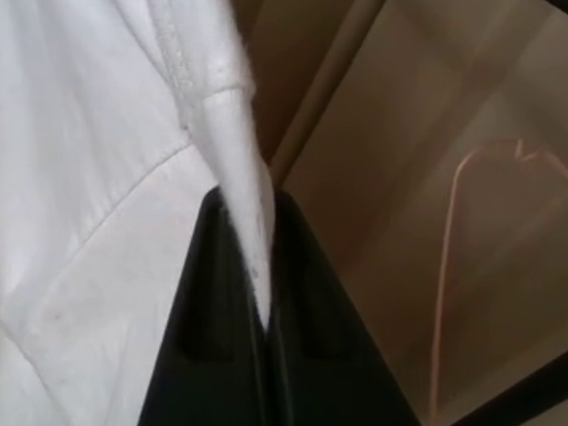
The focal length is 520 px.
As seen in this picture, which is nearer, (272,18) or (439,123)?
(439,123)

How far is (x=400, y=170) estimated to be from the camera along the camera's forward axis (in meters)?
0.69

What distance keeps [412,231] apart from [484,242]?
0.10 meters

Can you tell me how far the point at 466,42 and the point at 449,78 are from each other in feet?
0.14

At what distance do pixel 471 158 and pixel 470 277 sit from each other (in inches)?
5.67

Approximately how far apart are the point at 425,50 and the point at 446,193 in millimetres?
170

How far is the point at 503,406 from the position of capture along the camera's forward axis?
0.33 m

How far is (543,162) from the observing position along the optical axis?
1.826ft

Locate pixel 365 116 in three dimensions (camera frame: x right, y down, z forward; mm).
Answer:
(106, -129, 714)

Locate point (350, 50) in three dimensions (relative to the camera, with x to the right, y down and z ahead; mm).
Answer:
(86, -216, 702)

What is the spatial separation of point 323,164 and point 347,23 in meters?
0.20

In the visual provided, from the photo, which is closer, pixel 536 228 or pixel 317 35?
pixel 536 228

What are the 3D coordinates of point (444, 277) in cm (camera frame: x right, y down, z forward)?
(19.7, 8.1, 67.2)

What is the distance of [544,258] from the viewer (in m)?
0.57

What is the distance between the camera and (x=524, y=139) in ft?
1.86

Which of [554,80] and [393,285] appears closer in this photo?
[554,80]

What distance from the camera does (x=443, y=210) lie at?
65.3 centimetres

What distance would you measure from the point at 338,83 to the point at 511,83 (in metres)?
0.23

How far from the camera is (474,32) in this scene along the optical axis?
585 millimetres

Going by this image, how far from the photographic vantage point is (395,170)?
0.69m

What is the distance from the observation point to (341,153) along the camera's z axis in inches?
29.86
